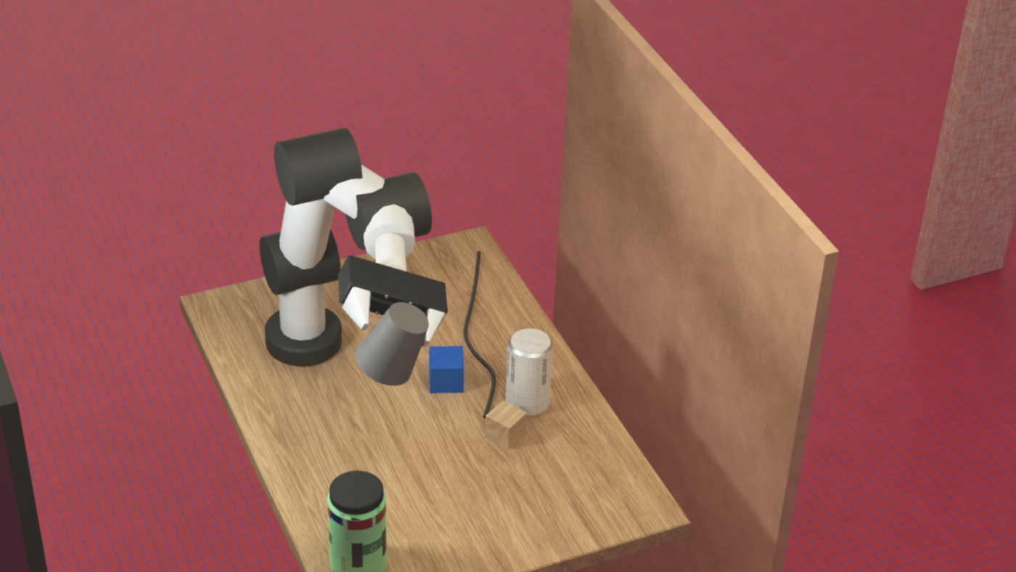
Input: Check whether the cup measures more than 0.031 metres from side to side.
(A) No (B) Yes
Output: B
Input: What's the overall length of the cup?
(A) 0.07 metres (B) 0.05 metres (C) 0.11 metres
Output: C
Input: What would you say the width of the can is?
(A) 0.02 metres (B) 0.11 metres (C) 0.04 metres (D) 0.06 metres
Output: D
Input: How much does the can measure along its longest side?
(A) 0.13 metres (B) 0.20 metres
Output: A
